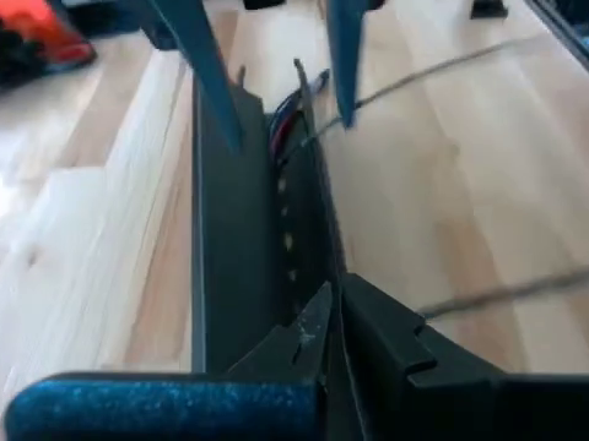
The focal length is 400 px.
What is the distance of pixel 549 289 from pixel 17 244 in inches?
13.44

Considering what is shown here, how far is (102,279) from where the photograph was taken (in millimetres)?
251

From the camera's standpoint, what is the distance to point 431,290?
22.7cm

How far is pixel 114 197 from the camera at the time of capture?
0.978ft

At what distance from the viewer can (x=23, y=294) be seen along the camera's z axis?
248 millimetres

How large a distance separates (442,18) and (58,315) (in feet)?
1.530

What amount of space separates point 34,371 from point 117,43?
39.1cm

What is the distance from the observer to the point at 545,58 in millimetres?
376

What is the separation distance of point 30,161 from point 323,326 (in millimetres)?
355

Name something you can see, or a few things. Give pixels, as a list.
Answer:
- cables (291,116)

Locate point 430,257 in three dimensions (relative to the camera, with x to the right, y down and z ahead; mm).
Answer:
(83, 23, 242)

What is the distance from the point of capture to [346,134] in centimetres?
32.5

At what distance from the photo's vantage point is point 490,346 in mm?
204

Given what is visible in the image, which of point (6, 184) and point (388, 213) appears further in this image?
point (6, 184)

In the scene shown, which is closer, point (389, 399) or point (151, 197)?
point (389, 399)

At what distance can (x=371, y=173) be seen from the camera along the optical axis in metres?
0.293

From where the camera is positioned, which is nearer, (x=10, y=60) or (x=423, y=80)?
(x=423, y=80)

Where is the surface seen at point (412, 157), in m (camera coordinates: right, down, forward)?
(0.090, -0.048, 0.301)
